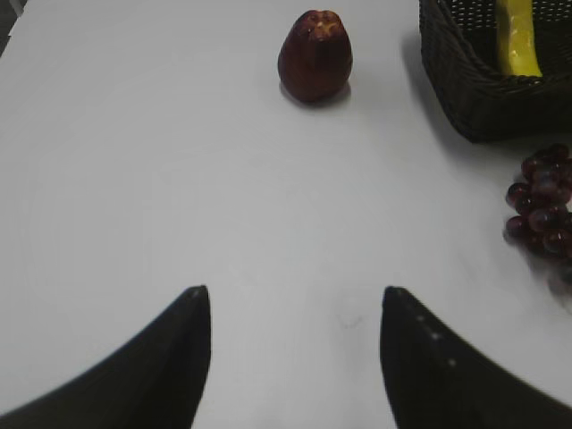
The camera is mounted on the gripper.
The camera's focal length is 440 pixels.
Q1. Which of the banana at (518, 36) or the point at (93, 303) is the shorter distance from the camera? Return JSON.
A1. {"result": "point at (93, 303)"}

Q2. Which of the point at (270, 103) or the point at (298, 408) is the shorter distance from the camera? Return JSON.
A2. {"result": "point at (298, 408)"}

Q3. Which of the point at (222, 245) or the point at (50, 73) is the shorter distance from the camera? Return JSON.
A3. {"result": "point at (222, 245)"}

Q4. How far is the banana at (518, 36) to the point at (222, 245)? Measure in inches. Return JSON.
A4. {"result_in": 13.3}

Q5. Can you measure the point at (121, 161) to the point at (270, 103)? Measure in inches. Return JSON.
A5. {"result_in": 6.2}

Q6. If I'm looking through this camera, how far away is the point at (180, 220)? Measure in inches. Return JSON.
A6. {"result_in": 15.1}

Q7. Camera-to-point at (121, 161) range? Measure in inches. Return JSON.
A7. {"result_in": 16.3}

